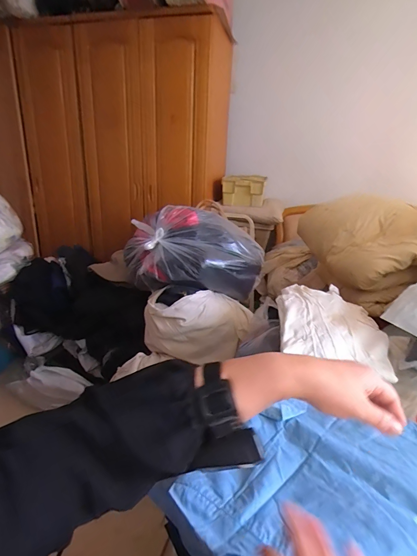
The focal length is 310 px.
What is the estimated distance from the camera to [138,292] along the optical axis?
136.9 cm

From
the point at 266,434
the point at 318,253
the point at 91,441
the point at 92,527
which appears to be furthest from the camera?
the point at 318,253

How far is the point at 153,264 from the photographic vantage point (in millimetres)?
1126

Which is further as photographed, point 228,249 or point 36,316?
point 36,316

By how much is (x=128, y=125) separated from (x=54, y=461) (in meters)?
1.908

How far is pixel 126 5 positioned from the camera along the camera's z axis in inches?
58.79

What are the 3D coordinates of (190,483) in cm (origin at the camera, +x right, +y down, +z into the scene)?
(-2.4, 26.6, 39.8)

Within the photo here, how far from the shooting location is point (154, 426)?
29.2 centimetres

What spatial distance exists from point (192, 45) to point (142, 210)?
0.973 meters

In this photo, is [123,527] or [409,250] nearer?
[123,527]

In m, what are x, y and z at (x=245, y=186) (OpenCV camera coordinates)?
(0.226, -0.556, 1.865)

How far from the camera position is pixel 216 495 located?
0.386m

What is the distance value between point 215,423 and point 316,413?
0.237 m

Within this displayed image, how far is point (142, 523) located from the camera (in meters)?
0.790

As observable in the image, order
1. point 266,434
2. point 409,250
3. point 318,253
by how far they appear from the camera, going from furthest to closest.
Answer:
point 318,253 > point 409,250 > point 266,434

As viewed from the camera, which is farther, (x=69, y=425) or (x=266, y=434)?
(x=266, y=434)

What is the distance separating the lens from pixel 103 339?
4.711 ft

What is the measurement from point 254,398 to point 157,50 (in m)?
1.822

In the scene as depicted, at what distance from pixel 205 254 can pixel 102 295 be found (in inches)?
24.07

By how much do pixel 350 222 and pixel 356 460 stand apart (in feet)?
3.468

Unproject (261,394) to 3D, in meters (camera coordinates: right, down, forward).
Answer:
(0.055, 0.119, 0.315)

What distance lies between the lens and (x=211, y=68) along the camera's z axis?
63.37 inches

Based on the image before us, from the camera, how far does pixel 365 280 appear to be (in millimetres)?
1005
